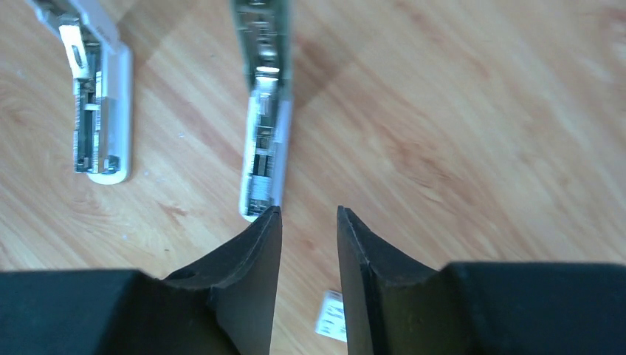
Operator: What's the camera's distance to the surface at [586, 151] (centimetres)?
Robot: Around 25.3 centimetres.
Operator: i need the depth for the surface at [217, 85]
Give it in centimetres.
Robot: 24.1 centimetres, roughly.
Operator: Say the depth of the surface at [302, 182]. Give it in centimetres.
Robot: Its depth is about 24.9 centimetres.
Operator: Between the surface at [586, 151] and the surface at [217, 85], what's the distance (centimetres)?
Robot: They're about 29.8 centimetres apart.
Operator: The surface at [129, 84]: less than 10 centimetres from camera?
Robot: no
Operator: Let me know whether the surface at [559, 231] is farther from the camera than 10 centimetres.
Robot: yes
